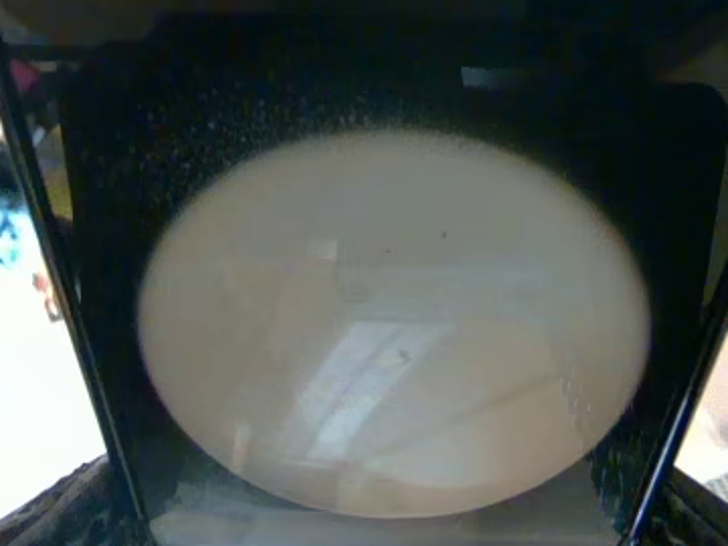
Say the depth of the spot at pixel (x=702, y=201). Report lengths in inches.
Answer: approximately 2.6 in
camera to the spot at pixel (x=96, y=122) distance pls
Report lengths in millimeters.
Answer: approximately 67 mm
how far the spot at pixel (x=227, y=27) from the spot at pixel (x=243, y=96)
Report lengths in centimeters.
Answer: approximately 0.7 cm
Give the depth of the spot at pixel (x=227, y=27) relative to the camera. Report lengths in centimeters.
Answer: approximately 6.2 cm
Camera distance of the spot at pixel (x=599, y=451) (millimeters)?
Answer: approximately 84 mm
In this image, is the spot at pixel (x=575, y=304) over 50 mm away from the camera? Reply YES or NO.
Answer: YES
